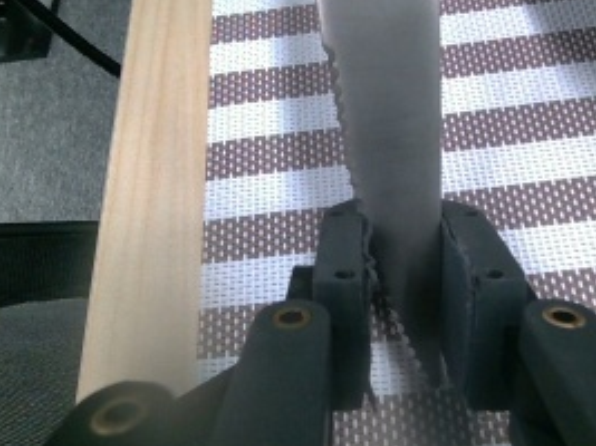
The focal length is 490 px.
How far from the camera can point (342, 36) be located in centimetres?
6.8

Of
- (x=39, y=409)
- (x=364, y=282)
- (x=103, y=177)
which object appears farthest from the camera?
(x=103, y=177)

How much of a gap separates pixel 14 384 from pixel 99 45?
103.4 cm

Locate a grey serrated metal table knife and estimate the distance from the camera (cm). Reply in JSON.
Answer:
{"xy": [385, 112], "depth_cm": 7.2}

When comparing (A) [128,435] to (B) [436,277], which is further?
(B) [436,277]

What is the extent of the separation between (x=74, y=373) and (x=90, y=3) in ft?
3.776

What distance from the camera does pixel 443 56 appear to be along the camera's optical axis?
130 mm

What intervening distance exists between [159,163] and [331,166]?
47 millimetres

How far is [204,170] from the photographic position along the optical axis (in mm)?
132

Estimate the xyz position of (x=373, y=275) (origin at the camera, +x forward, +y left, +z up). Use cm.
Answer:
(9.1, -1.5, -1.0)

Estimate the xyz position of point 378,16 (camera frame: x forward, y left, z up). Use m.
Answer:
(0.066, -0.011, 0.029)

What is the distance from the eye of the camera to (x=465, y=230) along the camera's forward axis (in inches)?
3.14

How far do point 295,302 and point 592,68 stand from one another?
0.351ft

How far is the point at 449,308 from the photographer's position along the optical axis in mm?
80

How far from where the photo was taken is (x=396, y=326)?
0.091 meters

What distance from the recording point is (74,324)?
0.791 feet

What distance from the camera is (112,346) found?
119 millimetres

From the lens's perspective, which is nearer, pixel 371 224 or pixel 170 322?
pixel 371 224
